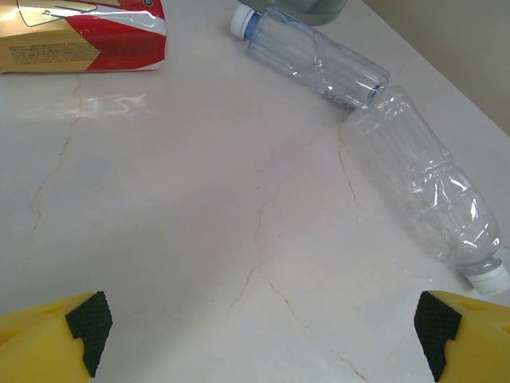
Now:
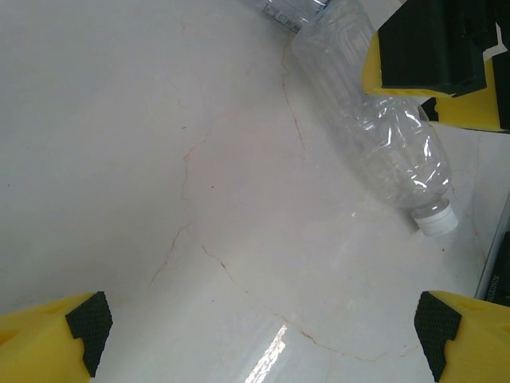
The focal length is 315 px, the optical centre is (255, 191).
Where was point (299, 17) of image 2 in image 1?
[353, 100]
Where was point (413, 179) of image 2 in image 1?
[462, 239]
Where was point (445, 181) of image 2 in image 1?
[496, 241]
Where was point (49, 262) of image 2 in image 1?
[158, 284]
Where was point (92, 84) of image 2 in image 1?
[193, 154]
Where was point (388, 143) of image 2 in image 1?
[435, 204]
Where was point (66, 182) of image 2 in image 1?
[173, 225]
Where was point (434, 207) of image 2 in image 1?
[486, 265]
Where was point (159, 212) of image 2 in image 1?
[238, 253]
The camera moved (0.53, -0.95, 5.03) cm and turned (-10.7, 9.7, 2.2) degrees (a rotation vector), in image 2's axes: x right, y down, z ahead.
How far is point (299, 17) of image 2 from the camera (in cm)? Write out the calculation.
In image 1: (353, 100)
Lens distortion: small
With the camera's turn undone = (353, 100) rotated by (10.7, -9.7, -2.2) degrees = (297, 34)
Parallax in y = 34 − 17 = 17 px
Pixels from centre = 34 − 191 = -157 px
Depth = (focal length × move down − pixels from centre × move ahead) ÷ parallax = (315 × (-0.95) − (-157) × 5.03) ÷ 17 = (-299.25 − (-789.71)) ÷ 17 = 490.46 ÷ 17 = 28.9 cm
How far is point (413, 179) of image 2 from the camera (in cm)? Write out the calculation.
In image 1: (462, 239)
Lens distortion: small
With the camera's turn undone = (462, 239) rotated by (10.7, -9.7, -2.2) degrees = (392, 172)
Parallax in x = 392 − 413 = -21 px
Pixels from centre = 392 − 255 = 137 px
Depth = (focal length × move right − pixels from centre × move ahead) ÷ parallax = (315 × 0.53 − 137 × 5.03) ÷ (-21) = (166.95 − 689.11) ÷ (-21) = -522.16 ÷ (-21) = 24.9 cm
